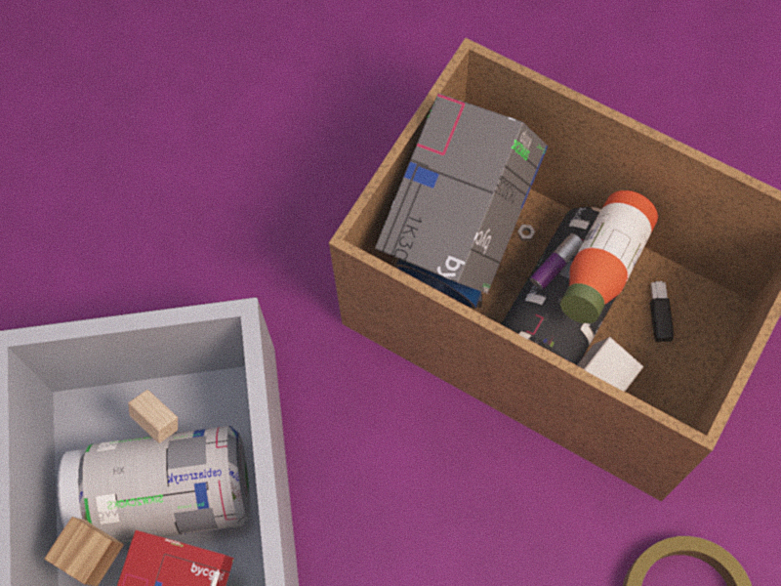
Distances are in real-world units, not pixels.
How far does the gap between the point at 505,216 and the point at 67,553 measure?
39.9cm

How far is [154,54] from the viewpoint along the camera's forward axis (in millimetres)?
1090

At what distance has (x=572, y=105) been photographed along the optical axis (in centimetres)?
87.7

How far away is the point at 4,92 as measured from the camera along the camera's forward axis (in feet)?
3.54

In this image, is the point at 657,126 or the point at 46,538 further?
the point at 657,126

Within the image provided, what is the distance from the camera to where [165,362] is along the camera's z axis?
0.94 m

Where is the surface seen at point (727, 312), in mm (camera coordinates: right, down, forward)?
(286, 16, 982)

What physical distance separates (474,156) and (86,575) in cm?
40.5

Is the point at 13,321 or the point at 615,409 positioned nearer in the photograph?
the point at 615,409

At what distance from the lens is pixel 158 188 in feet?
3.40

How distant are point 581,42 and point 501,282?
0.26 metres

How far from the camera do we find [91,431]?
0.95 meters

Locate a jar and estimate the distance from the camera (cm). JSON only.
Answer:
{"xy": [158, 484], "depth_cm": 85.8}

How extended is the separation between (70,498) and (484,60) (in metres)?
0.46

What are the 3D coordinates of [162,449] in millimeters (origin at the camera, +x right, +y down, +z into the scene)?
(-172, 118, 872)

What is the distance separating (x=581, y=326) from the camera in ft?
3.00

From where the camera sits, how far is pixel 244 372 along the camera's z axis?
970mm

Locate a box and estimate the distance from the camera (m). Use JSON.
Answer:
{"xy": [463, 192], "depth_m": 0.829}

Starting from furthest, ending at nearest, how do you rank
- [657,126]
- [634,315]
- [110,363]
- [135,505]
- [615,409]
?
1. [657,126]
2. [634,315]
3. [110,363]
4. [135,505]
5. [615,409]
